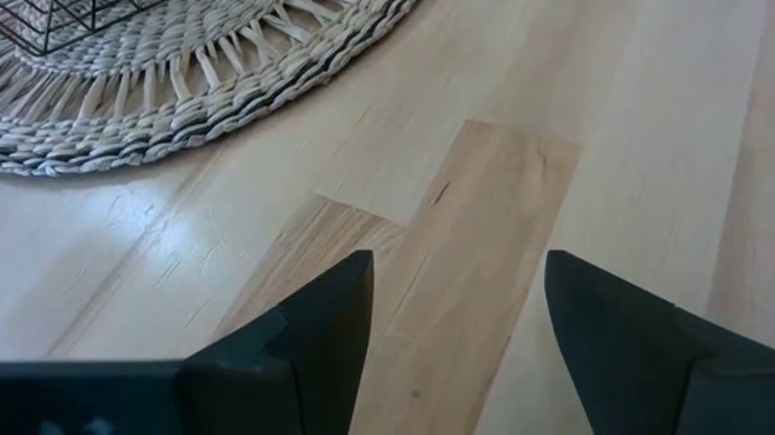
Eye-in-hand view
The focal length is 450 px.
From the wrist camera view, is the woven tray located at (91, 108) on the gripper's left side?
yes

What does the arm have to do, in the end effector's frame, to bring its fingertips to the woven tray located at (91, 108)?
16.1 centimetres to the left, 2.2 centimetres up and 10.7 centimetres forward

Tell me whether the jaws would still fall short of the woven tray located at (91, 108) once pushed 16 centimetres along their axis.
no

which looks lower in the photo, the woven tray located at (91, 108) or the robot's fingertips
the robot's fingertips

